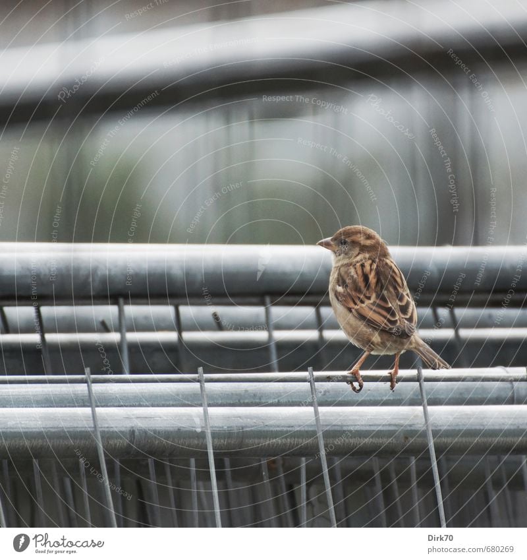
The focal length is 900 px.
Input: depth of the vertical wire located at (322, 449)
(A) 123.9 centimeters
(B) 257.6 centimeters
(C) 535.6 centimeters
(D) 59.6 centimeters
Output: D
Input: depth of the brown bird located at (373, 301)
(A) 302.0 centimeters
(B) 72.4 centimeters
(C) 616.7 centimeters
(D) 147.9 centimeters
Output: B
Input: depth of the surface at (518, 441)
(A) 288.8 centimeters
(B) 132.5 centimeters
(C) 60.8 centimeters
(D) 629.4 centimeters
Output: C
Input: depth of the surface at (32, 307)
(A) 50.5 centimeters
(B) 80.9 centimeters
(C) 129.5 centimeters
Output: B
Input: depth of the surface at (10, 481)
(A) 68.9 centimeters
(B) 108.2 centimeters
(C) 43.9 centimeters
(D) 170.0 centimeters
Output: A
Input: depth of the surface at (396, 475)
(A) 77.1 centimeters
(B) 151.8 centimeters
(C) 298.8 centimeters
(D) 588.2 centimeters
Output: A
